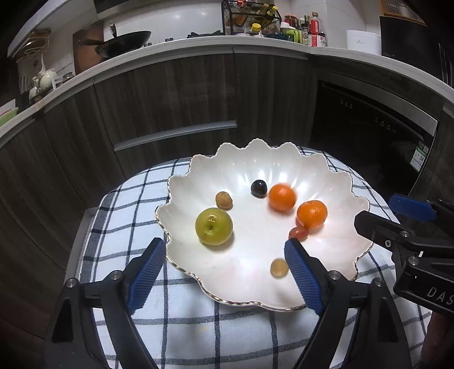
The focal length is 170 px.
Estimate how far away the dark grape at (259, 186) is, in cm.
27.7
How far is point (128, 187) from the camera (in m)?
0.339
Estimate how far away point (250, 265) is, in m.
0.205
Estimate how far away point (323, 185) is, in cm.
26.3
